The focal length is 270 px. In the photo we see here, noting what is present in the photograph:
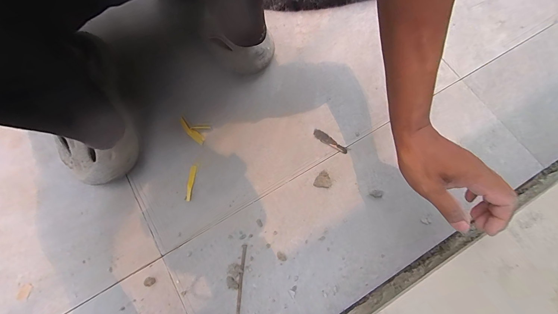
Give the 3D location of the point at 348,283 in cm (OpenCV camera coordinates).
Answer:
(9.9, 18.1, 38.5)

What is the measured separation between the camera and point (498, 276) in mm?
302

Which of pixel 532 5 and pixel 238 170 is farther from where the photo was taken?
pixel 532 5

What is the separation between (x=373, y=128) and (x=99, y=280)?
47.4 cm

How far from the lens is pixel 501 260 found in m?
0.305

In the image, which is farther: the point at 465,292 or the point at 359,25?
the point at 359,25

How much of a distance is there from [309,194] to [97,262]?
0.326m

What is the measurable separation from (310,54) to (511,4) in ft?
1.282

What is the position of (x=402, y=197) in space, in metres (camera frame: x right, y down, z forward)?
(0.193, 0.063, 0.421)

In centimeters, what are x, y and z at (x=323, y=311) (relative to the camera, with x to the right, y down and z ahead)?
(6.2, 21.5, 37.5)

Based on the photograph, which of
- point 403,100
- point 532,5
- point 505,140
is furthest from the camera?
point 532,5

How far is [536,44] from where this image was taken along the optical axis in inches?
19.20

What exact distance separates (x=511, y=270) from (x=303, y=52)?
434 millimetres

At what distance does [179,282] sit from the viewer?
387mm

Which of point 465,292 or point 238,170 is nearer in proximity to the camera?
point 465,292

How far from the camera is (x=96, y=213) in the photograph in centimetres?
41.2

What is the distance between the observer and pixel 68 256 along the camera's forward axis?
1.281ft

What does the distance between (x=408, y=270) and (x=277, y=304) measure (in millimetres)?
193

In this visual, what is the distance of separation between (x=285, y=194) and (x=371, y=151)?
0.517ft

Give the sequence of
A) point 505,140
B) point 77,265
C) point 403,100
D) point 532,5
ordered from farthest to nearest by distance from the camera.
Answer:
1. point 532,5
2. point 505,140
3. point 77,265
4. point 403,100

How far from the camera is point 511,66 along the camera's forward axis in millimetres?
484

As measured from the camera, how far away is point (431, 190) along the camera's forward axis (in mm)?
280

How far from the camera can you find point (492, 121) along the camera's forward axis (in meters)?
0.456
